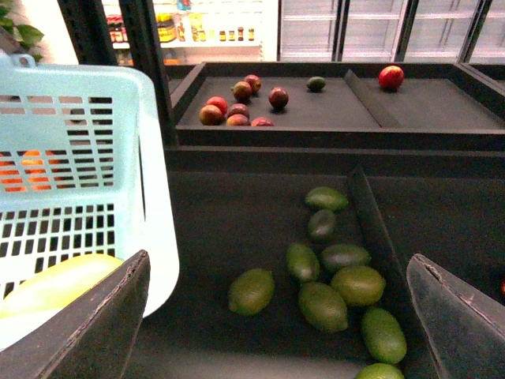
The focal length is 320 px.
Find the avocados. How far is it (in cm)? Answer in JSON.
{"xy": [323, 306], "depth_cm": 47.5}
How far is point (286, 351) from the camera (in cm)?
46.7
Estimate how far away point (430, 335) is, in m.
0.090
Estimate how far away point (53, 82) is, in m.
0.317
